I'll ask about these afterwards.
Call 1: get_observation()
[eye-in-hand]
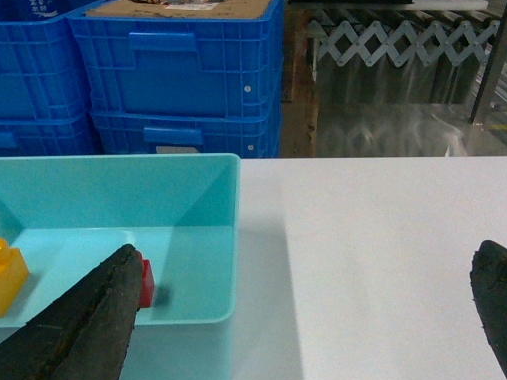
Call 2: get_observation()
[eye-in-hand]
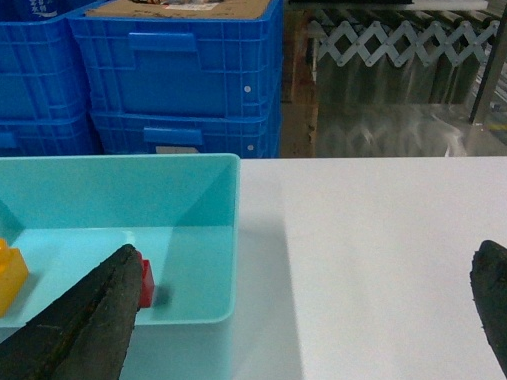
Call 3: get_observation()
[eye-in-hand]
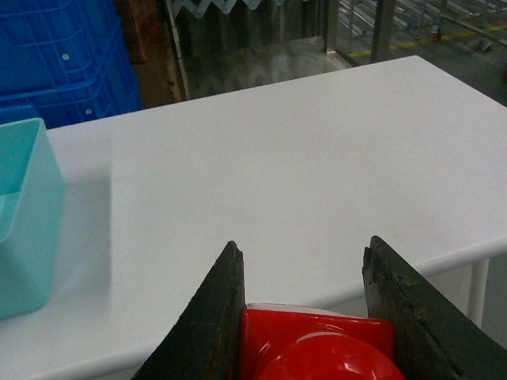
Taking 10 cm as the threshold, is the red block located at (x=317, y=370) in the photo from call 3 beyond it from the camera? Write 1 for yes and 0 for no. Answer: 0
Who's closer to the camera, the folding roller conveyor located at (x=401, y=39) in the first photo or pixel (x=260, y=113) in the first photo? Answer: pixel (x=260, y=113) in the first photo
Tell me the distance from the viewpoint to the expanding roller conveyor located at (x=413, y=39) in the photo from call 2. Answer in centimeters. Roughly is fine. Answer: around 141 cm
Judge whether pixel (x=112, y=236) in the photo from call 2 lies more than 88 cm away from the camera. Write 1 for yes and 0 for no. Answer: 0
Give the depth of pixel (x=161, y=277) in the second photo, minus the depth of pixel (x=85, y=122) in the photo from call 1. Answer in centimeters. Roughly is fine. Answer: -28 cm
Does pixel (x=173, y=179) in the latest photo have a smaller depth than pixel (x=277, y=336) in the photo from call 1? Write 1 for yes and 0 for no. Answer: 0
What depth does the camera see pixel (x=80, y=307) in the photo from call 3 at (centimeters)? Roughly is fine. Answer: around 41 cm
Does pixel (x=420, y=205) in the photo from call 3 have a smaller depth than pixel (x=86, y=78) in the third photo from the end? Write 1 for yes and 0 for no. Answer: 1
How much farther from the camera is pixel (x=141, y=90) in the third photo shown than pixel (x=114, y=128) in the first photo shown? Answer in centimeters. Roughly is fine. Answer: 45 cm
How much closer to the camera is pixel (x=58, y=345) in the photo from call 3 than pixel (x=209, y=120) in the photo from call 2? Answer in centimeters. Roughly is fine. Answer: 30 cm
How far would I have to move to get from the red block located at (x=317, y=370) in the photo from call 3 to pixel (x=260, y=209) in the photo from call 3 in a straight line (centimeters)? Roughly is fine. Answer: around 45 cm
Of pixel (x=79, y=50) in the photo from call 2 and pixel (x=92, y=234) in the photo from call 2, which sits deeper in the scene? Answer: pixel (x=79, y=50) in the photo from call 2
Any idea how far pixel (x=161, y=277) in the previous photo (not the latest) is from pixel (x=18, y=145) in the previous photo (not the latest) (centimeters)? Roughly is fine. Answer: around 44 cm
